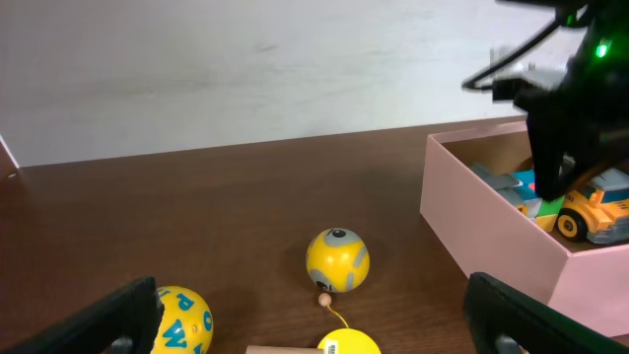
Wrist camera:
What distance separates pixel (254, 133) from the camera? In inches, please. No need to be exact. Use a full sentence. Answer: The camera sees pixel (254, 133) at a depth of 24 in.
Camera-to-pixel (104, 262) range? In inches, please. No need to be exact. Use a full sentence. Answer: The estimated depth of pixel (104, 262) from the camera is 14 in.
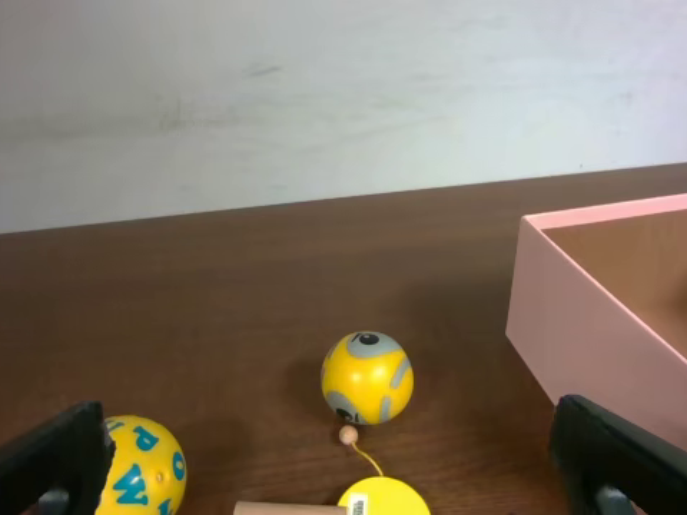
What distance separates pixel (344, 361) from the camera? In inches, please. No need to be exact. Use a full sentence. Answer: The camera sees pixel (344, 361) at a depth of 11 in.
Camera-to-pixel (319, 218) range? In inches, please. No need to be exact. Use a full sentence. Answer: The estimated depth of pixel (319, 218) from the camera is 23 in.
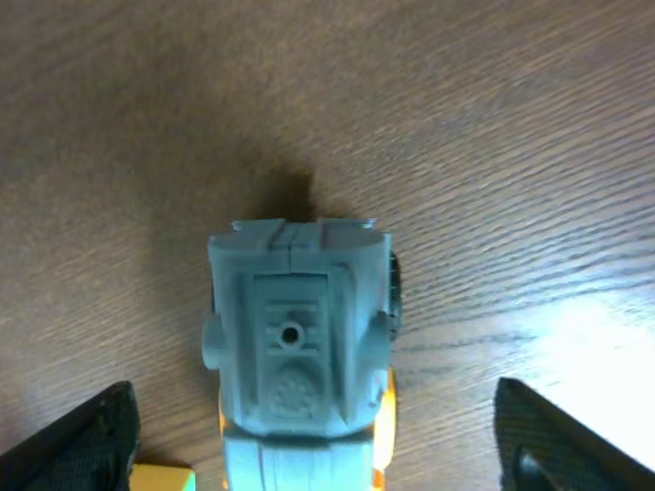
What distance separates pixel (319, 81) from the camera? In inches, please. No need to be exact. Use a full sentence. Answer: The camera sees pixel (319, 81) at a depth of 6 in.
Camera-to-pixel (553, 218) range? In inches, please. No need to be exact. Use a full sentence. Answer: The estimated depth of pixel (553, 218) from the camera is 7 in.
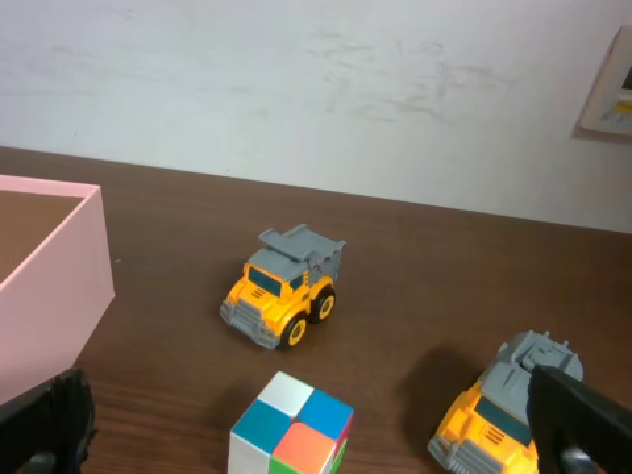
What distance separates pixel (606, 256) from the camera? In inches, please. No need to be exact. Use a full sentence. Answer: The camera sees pixel (606, 256) at a depth of 22 in.
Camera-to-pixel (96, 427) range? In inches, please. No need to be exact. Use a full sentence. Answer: The estimated depth of pixel (96, 427) from the camera is 10 in.
